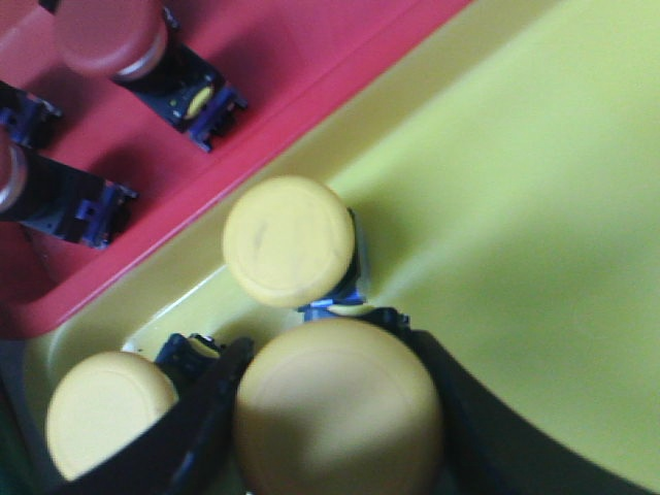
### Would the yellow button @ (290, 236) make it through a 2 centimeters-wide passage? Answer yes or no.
No.

